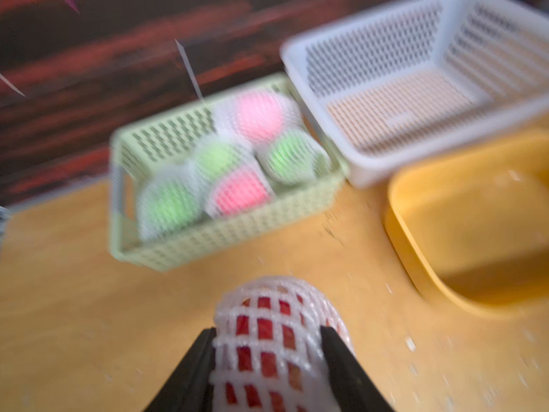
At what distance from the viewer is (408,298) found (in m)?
0.282

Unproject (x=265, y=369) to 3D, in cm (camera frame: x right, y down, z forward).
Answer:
(-0.3, 4.8, 7.1)

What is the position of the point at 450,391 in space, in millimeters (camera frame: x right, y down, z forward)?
(176, 176, 240)

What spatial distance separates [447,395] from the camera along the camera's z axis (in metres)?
0.238

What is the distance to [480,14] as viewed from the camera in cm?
37.9

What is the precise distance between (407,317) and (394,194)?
0.443ft

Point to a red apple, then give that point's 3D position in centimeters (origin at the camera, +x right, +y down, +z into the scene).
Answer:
(262, 326), at (-0.4, 3.9, 8.0)

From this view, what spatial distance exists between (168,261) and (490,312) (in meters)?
0.346

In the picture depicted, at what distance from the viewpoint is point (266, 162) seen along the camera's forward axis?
311mm

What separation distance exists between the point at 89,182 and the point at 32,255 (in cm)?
14.2

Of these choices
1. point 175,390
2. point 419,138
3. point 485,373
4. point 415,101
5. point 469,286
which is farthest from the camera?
point 415,101

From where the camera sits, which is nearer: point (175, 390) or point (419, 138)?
point (175, 390)

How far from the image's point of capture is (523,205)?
320 millimetres

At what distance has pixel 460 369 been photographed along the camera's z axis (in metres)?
0.248

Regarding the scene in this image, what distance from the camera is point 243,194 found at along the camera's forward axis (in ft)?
0.910

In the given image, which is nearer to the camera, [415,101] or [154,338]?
[154,338]

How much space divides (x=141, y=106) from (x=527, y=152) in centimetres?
53.6

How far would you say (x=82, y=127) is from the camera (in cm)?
35.1
